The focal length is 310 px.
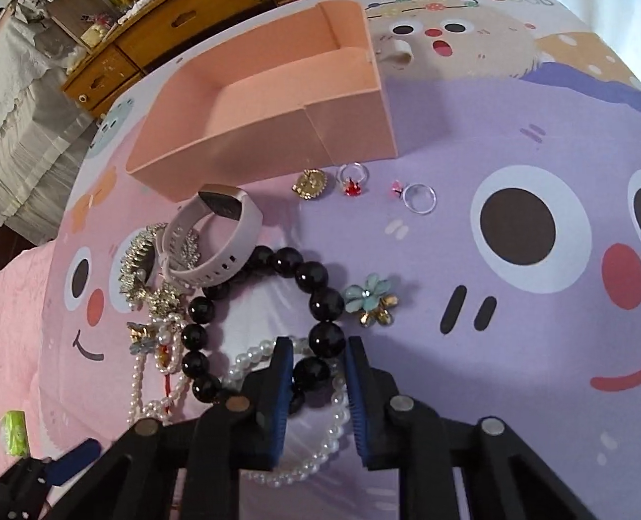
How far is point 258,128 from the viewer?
0.14 meters

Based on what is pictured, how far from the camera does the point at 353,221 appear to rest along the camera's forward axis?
0.501 ft

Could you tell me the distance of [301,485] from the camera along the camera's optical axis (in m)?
0.12

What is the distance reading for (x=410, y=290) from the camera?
132 mm

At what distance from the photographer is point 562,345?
9.8 cm

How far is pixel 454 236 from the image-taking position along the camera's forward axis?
13.2cm

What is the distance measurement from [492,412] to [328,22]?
27.0 centimetres

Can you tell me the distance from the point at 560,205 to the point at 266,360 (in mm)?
169

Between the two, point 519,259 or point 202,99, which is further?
point 202,99

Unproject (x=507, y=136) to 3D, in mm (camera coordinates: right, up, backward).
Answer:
(106, 71, -138)

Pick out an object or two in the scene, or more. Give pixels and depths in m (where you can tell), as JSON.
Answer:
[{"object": "bead bracelet", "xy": [267, 317]}, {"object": "pearl bracelet", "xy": [327, 426]}, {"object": "tray", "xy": [267, 89], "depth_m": 0.217}, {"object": "flower charm", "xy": [371, 305], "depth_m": 0.126}]

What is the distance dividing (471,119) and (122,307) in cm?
27.4

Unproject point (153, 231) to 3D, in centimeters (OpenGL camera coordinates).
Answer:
(-11.9, 2.1, -19.3)

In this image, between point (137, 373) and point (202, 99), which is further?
point (202, 99)

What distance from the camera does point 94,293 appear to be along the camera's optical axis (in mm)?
220

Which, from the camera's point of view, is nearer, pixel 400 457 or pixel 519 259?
pixel 400 457

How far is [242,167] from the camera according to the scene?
0.17m

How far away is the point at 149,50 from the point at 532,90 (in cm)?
101.4
